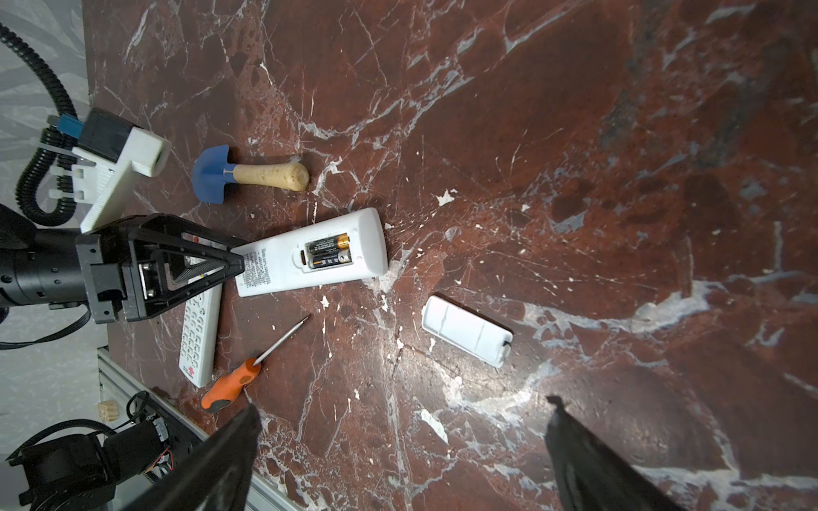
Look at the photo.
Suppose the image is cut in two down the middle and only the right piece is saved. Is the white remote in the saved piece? no
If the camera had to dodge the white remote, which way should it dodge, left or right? right
